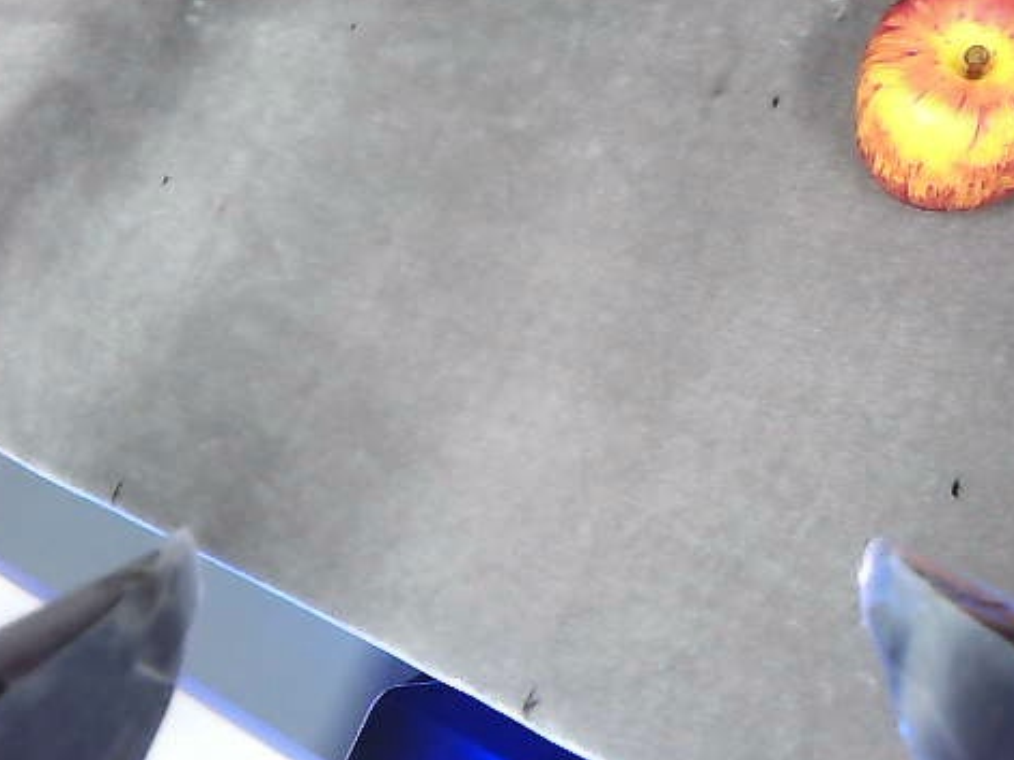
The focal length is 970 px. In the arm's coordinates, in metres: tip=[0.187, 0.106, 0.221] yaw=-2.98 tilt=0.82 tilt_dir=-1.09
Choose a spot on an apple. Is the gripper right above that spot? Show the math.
Apple: at (974, 69)
Where the gripper would land: (737, 699)
Gap right in the picture ≈ 0.094 m
Gap up in the picture ≈ 0.176 m
Picture right, in the arm's axes = (cos(yaw), sin(yaw)) = (cos(-2.98), sin(-2.98)) = (-0.987, -0.161)
Picture up, in the arm's axes = (-sin(yaw), cos(yaw)) = (0.161, -0.987)
Move = gap right · picture right + gap up · picture up = 0.094 · (-0.987, -0.161) + 0.176 · (0.161, -0.987) = (-0.064, -0.189) m
New position = tip + move = (0.187, 0.106) + (-0.064, -0.189) = (0.123, -0.083) m
Length of the move = √((-0.064)² + (-0.189)²) = 0.200 m
Lined up (within 0.02 m)? 0.200 ≥ 0.02, so no
